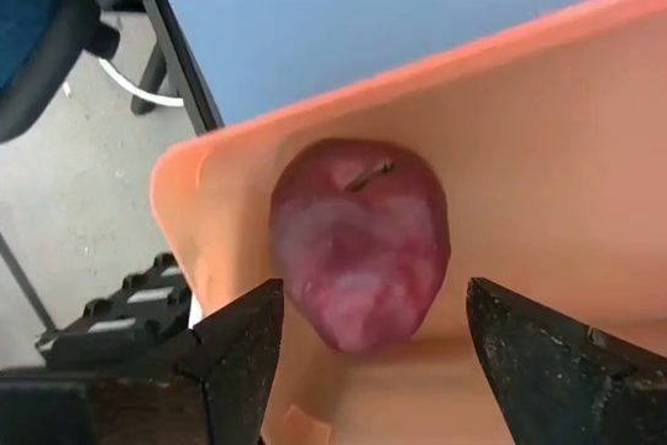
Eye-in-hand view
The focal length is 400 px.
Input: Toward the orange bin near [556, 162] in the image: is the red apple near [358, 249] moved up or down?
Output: up
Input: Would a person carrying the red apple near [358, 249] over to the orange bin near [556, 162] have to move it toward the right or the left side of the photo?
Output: right
